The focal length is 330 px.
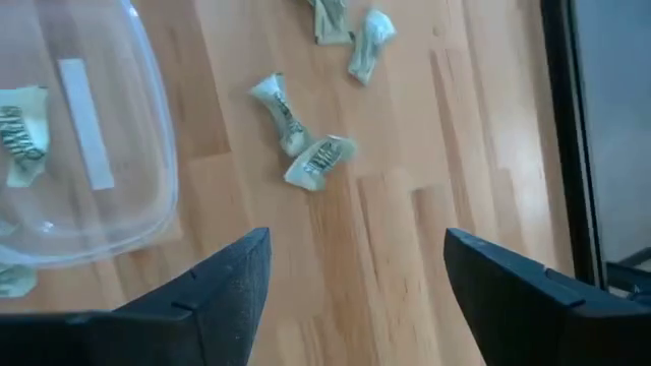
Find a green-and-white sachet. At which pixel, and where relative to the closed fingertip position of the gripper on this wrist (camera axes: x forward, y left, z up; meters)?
(20, 132), offset (0.074, 0.183, 0.048)

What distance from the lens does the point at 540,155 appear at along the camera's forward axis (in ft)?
1.085

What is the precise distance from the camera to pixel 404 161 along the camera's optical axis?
27.8 centimetres

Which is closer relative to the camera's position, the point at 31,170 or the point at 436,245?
the point at 31,170

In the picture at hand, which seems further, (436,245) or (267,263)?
(436,245)

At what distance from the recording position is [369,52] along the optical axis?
10.03 inches

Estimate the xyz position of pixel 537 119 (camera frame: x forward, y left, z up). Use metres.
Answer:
(0.327, -0.210, 0.065)

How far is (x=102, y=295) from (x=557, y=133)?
1.382 feet

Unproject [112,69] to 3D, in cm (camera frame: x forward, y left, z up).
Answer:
(20.3, 13.5, 7.2)

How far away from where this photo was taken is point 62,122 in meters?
0.196

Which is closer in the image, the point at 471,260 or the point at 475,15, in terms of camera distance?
the point at 471,260

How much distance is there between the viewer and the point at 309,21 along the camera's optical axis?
24.5 cm

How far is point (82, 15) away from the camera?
0.645ft

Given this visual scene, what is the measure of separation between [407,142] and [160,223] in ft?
0.649

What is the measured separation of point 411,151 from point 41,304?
276 mm

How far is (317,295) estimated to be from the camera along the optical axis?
25.7cm

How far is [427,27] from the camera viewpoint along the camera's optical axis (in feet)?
0.917

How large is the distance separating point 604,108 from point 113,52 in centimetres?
149.3
